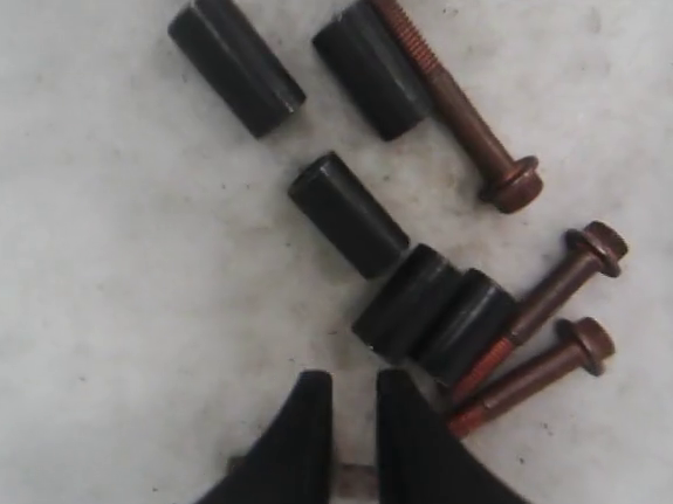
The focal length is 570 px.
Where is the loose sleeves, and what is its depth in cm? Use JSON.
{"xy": [349, 215], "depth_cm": 15.2}
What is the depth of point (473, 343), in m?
0.168
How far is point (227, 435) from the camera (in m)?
0.168
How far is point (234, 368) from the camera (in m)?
0.166
